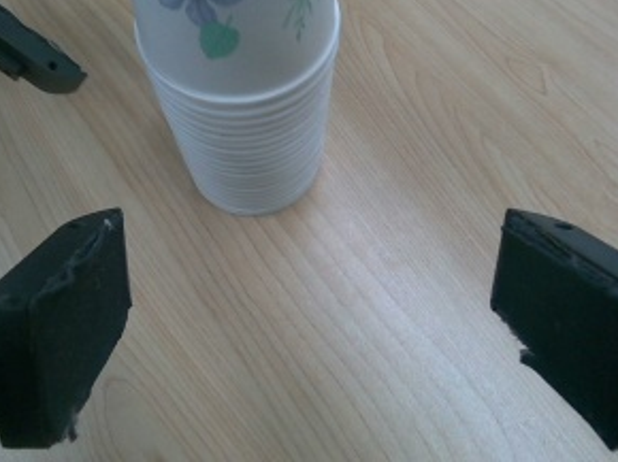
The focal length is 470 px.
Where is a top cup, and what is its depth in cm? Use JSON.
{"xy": [235, 7], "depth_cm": 12.2}
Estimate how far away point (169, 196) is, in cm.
25.2
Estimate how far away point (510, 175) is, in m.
0.248
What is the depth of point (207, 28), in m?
0.127
